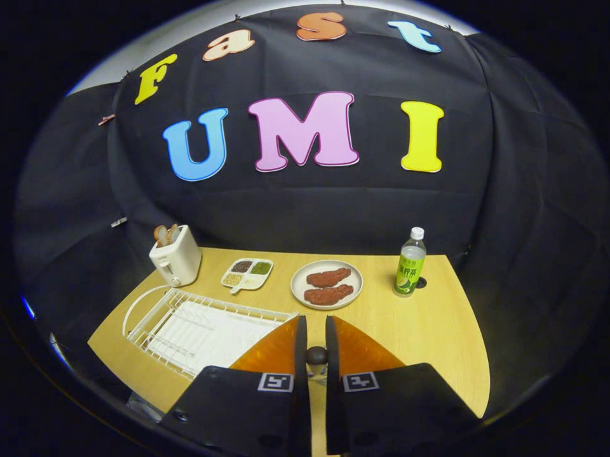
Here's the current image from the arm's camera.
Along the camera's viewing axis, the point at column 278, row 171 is 26 in out.
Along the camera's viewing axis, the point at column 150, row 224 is 33 in out.
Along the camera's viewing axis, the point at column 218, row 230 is 32 in out.
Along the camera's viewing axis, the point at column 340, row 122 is 22 in out.
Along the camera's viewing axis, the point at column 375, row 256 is 25 in out.
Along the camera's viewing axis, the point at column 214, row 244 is 33 in out.
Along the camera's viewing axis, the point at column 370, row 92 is 19 in out.
